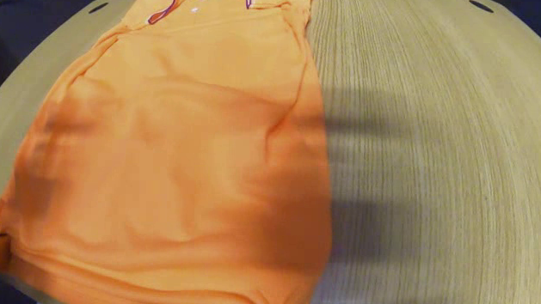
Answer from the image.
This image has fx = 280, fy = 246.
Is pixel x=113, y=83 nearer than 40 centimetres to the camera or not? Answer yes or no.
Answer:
Yes.
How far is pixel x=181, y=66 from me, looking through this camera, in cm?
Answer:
22.0 centimetres.
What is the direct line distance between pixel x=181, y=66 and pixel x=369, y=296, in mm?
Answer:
235 millimetres.
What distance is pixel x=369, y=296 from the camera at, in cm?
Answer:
12.1 centimetres.
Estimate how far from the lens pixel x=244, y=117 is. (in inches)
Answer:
7.1 inches.
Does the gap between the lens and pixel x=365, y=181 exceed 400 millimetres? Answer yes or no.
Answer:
No.
